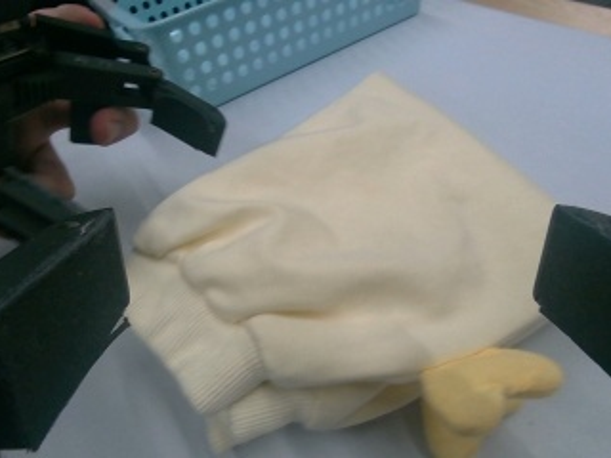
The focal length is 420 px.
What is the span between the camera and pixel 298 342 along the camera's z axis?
0.14 m

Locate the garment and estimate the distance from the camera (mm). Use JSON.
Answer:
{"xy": [375, 229], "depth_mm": 173}

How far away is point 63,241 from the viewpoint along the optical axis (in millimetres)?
71

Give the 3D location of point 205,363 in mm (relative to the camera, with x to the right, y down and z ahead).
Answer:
(-35, 47, 145)

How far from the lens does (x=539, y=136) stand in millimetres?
278

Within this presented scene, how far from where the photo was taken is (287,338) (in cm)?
14.2

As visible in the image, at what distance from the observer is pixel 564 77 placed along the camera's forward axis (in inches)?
12.60

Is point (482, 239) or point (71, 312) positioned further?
point (482, 239)

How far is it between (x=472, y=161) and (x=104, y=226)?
17.7cm

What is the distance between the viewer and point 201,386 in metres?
0.14

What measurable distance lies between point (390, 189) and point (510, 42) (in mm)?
269

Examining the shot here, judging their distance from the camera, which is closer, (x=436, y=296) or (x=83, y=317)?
(x=83, y=317)

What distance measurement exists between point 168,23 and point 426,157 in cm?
21.2

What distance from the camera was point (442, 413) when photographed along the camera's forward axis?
13.7cm

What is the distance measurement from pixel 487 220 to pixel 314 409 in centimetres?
11.0

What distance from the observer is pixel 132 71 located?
7.64 inches

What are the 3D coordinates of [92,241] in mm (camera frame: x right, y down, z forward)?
(-38, 2, 74)
